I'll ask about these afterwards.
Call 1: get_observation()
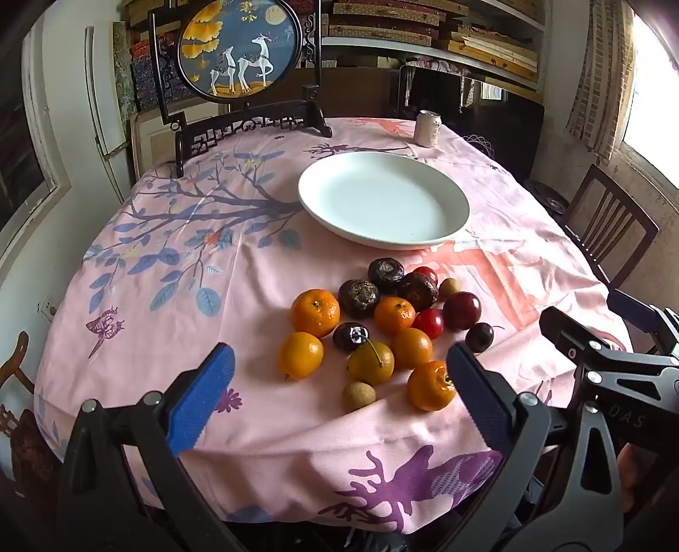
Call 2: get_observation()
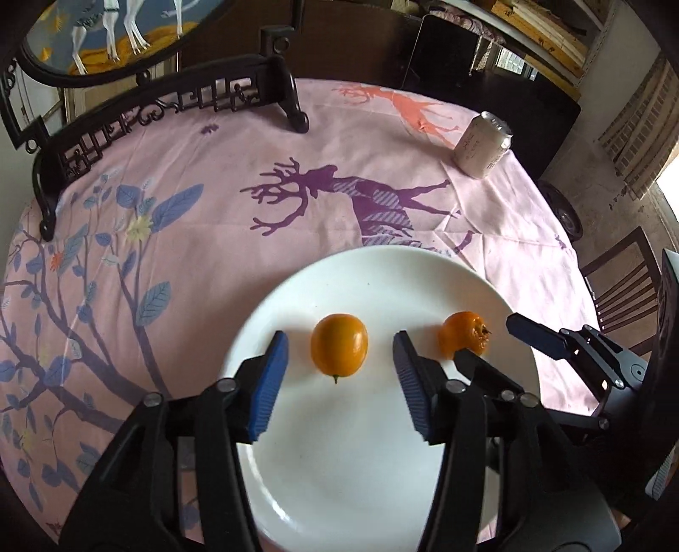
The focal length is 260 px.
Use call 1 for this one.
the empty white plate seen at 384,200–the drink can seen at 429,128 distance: 330mm
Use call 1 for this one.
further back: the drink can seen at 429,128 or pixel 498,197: the drink can seen at 429,128
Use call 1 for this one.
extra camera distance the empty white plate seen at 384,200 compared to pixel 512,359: 176mm
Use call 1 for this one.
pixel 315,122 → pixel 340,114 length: 672mm
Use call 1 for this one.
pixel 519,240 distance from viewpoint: 344mm
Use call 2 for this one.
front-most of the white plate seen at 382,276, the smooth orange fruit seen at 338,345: the smooth orange fruit
